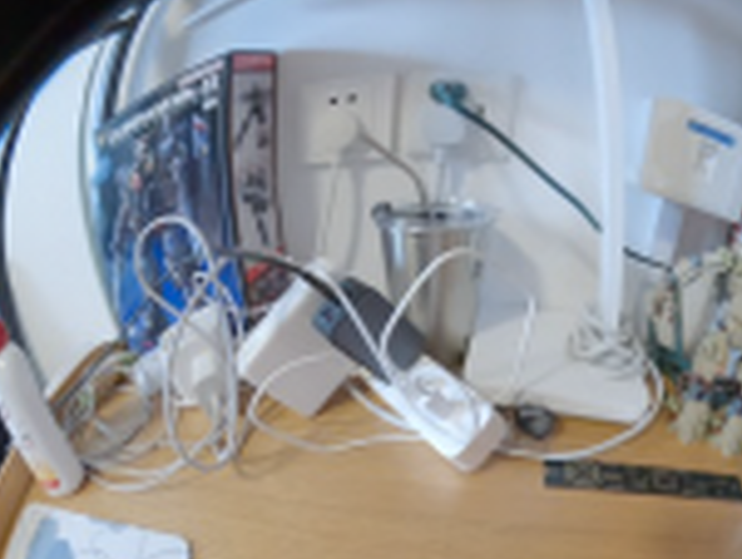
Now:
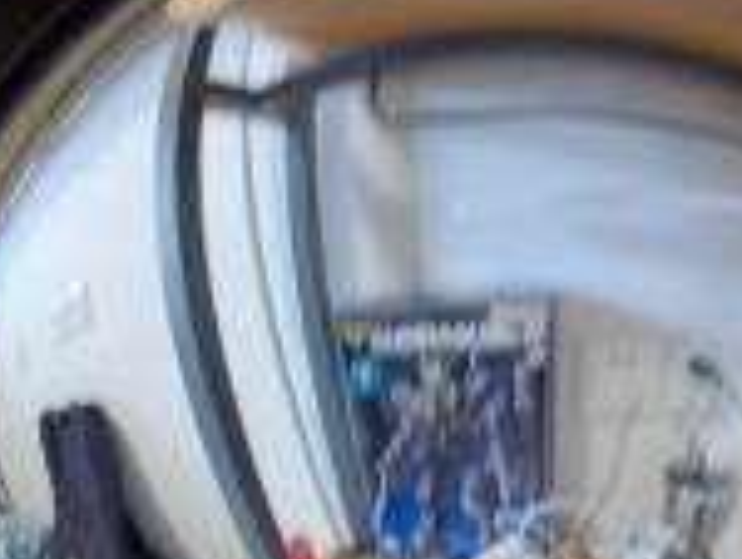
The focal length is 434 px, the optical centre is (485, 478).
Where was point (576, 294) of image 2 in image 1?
[303, 49]
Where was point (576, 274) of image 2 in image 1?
[302, 36]
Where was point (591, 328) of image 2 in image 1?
[312, 77]
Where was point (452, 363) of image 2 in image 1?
[151, 134]
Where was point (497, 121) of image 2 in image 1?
out of view
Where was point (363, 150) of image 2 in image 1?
out of view
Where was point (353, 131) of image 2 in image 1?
out of view
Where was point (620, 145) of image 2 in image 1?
out of view
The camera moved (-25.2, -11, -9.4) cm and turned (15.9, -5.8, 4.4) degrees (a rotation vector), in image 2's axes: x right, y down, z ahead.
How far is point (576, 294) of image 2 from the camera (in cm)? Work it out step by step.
Same point in image 1: (303, 49)
Lens distortion: too large to triangulate
Depth ≈ 39.4 cm
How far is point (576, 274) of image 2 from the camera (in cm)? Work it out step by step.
Same point in image 1: (302, 36)
Lens distortion: too large to triangulate
Depth ≈ 38.5 cm
